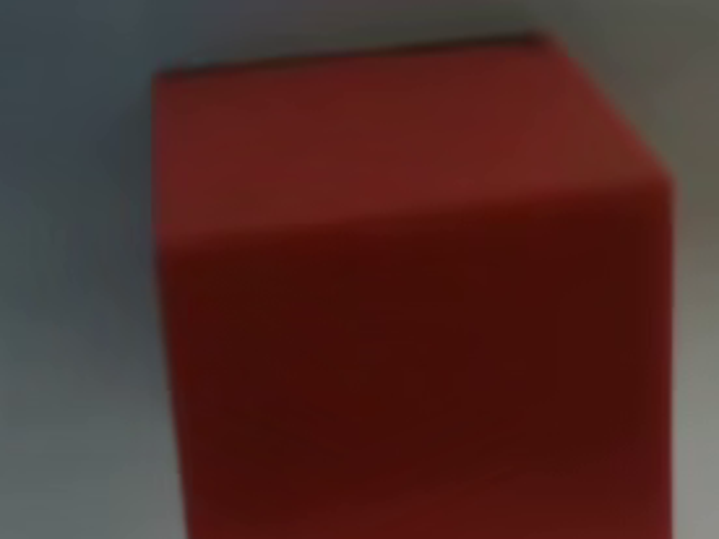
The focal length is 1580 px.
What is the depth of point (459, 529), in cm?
12.1
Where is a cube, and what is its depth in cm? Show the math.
Pixel: (407, 352)
Endpoints: (170, 377), (673, 321)
Size in the image = sqrt((673 - 170)^2 + (377 - 321)^2) = 506 px
True size: about 3.8 cm
Distance = focal length * true size / size in the image = 1580 * 3.8 / 506 = 11.9 cm
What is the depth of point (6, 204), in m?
0.138
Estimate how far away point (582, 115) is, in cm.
12.7
